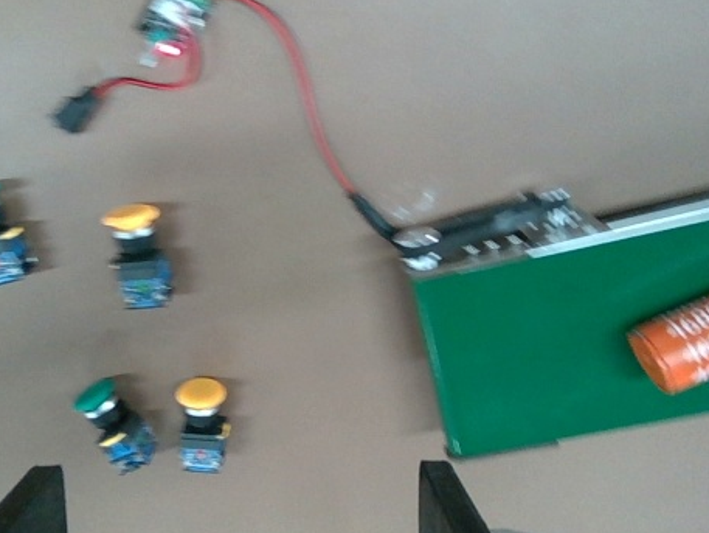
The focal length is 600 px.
**Question:** Scanning the photo from top to bottom, which of the yellow-capped button near (x=202, y=393) or the black connector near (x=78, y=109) would you reach first?
**Answer:** The black connector.

**Question:** If a scanner swept across the photo starting from its left edge, which would it reach first, the black connector or the yellow-capped button near (x=202, y=393)?
**Answer:** The black connector.

**Question:** To push the yellow-capped button near (x=202, y=393) toward the black connector, which side of the yellow-capped button near (x=202, y=393) does my hand go on, right or left, from the camera's view?
**Answer:** Right.

